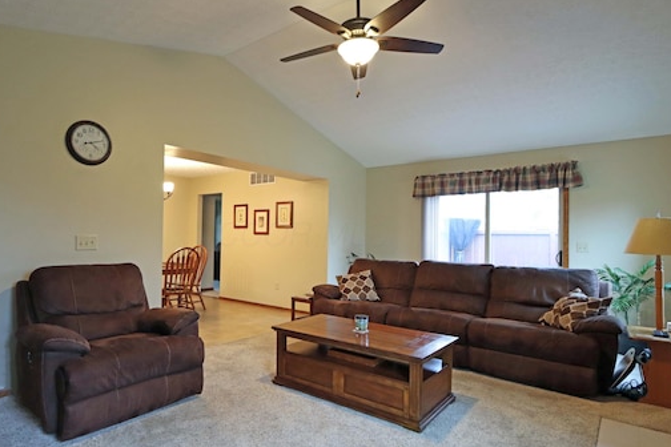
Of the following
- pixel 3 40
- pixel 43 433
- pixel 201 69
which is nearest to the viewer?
pixel 43 433

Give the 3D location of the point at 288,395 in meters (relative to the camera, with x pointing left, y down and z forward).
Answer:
(0.35, 1.26, 2.97)

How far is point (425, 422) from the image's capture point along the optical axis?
259 centimetres

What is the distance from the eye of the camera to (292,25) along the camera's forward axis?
3639mm

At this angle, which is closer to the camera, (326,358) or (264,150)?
(326,358)

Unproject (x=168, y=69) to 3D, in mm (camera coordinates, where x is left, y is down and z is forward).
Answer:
(1573, -1438, 3810)

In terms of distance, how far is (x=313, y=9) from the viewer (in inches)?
130

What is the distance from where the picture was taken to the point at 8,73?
2841 mm

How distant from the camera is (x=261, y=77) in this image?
467 centimetres

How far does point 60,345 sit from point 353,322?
2168mm

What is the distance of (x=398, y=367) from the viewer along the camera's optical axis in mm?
2910

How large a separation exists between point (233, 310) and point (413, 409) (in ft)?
14.0

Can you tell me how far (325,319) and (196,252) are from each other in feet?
9.97

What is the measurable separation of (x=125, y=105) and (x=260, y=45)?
1.41m

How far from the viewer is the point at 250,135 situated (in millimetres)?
4653

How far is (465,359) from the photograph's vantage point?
12.3ft

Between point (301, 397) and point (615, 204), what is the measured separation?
4076mm

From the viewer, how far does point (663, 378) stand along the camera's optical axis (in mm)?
3105

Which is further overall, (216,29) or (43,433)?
(216,29)

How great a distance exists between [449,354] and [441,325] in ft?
3.05

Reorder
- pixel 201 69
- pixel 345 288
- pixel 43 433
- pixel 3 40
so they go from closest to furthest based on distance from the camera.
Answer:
pixel 43 433, pixel 3 40, pixel 201 69, pixel 345 288

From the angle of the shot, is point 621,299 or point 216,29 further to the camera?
point 621,299

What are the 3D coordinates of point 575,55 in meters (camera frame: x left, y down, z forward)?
(-1.96, -1.38, 3.63)
